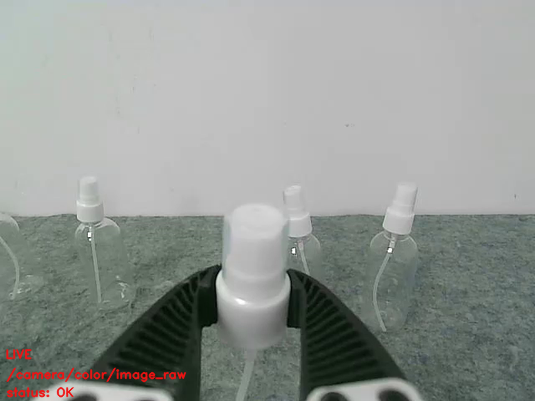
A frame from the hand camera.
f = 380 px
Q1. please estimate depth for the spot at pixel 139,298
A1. about 37.6 cm

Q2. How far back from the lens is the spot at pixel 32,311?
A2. about 36.5 cm

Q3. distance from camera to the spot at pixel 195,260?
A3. about 41.7 cm

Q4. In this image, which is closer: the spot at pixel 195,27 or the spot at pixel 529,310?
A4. the spot at pixel 529,310

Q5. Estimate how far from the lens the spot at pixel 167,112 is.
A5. about 43.9 cm

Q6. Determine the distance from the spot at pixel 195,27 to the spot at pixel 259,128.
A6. about 12.4 cm

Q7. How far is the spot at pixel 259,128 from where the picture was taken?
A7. about 44.0 cm

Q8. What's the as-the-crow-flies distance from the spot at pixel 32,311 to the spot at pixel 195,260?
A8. about 16.2 cm

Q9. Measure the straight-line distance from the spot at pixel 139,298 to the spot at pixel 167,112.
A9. about 20.9 cm

